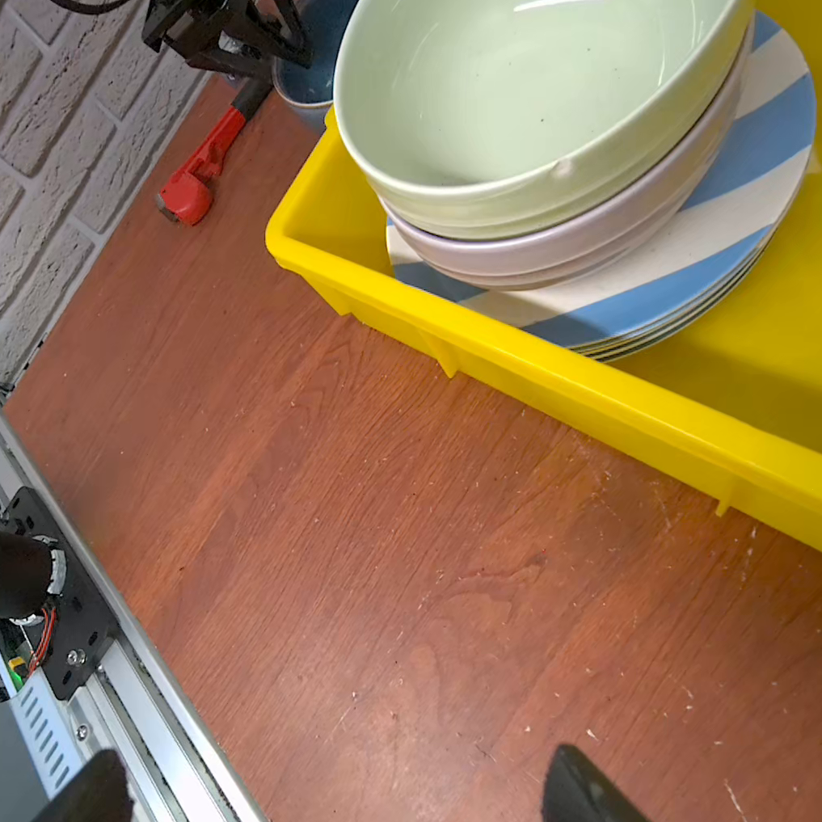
[request] In standard image coordinates, is the x value of the lavender bowl at 596,238 less than half the image width?
A) no
B) yes
[reply] A
[request] Sorting the image centre and the striped plate at 765,162 by x descending, which comes first, the object or the centre?
A) the object
B) the centre
[reply] A
